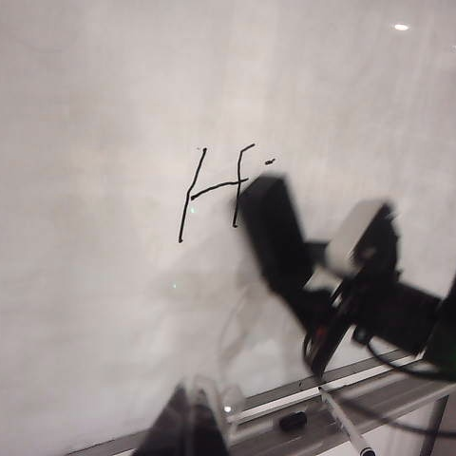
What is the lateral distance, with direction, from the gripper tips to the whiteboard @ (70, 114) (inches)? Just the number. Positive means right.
-4.1
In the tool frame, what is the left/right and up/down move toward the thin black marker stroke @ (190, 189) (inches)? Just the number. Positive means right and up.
(-1.1, -2.9)
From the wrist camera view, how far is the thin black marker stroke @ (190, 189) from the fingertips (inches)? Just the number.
11.6
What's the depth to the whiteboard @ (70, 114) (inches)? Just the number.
12.1
